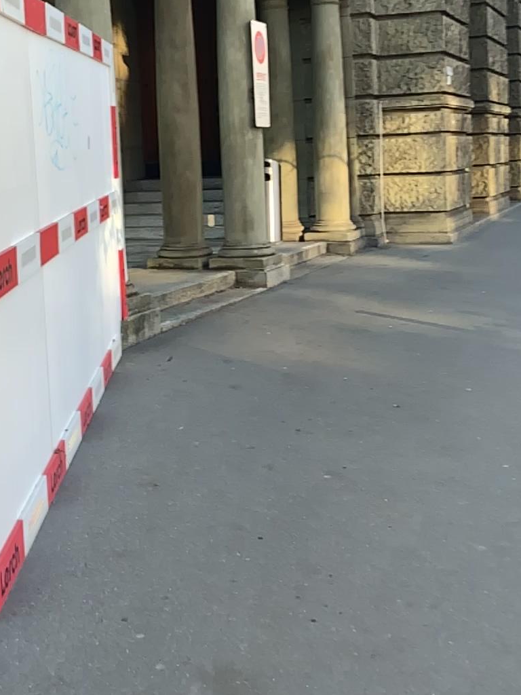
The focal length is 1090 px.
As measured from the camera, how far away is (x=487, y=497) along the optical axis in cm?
448

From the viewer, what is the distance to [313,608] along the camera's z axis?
3568mm

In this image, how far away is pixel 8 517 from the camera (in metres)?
3.91

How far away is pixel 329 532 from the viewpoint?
4.19m

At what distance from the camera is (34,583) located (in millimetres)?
3807

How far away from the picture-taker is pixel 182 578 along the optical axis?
3827mm

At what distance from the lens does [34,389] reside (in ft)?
14.7

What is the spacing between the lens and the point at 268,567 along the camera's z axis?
12.8 feet
